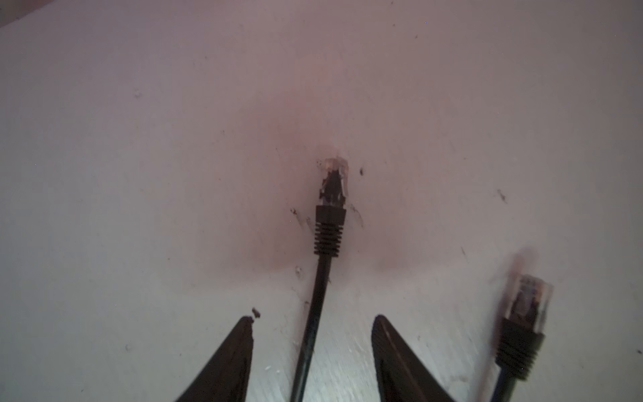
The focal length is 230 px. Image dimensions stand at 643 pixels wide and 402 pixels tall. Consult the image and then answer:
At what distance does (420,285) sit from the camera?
0.376 feet

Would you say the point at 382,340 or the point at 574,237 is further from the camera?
the point at 574,237

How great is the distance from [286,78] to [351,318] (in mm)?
121

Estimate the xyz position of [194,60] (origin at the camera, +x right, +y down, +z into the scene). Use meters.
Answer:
(-0.059, -0.069, 0.118)

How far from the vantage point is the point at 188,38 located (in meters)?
0.118

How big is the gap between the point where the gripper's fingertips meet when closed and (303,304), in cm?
2.3

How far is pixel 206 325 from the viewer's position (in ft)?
0.394

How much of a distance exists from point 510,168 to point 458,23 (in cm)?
7.2

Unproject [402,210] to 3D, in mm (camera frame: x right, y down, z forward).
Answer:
(48, 5, 114)

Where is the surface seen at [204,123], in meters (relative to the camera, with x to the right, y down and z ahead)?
(-0.054, -0.038, 0.118)

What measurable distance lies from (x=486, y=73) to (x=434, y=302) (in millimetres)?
110

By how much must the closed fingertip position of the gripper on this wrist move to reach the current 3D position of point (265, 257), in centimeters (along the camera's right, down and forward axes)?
(-2.1, -2.3, 2.4)

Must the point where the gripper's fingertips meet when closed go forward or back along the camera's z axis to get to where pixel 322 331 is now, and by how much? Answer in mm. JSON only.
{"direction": "forward", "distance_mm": 23}

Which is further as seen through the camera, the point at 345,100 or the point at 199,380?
the point at 345,100

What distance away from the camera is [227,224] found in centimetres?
11.9

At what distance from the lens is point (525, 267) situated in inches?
4.40

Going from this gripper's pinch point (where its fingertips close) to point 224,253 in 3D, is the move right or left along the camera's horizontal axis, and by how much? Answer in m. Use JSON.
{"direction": "left", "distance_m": 0.043}

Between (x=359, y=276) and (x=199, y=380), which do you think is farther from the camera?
(x=359, y=276)

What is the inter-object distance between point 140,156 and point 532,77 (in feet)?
0.663

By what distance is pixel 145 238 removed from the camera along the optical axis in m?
0.121

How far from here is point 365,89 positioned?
11.4 cm

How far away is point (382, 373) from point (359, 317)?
0.111ft

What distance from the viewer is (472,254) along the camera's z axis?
113 millimetres

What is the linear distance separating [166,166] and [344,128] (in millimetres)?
95

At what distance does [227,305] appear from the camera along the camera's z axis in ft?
0.392
